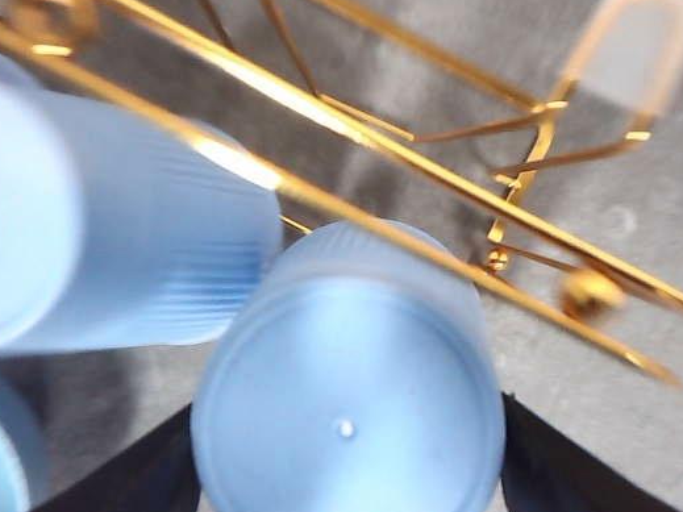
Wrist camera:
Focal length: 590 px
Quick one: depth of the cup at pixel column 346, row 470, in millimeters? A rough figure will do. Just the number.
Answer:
101
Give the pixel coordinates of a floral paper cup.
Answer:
Not in the image.
